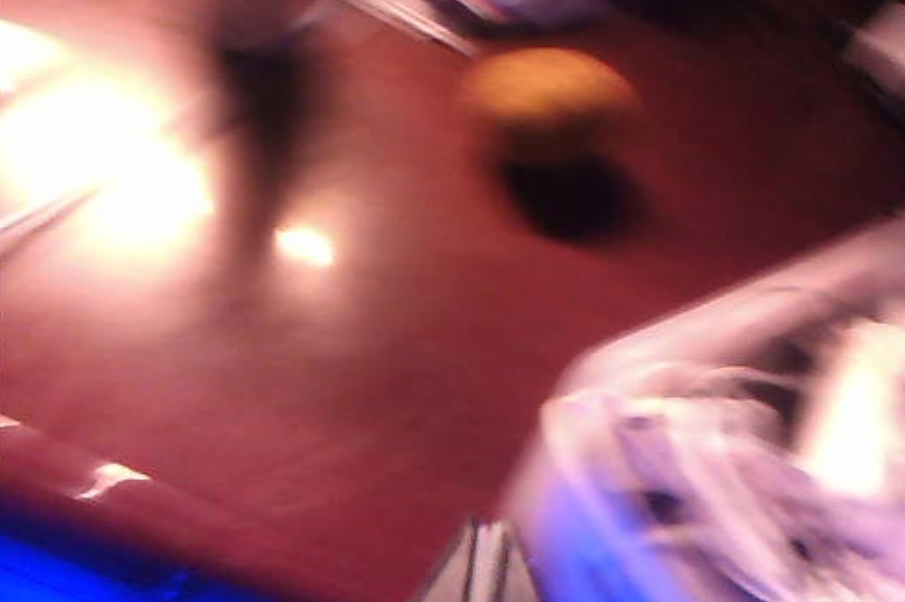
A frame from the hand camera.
**To slide the translucent box at 832,443 away from the centre of the photo, which side of it should I push, left or right?**
left

**Is the translucent box at 832,443's pixel x-coordinate greater than half the image width?**
yes

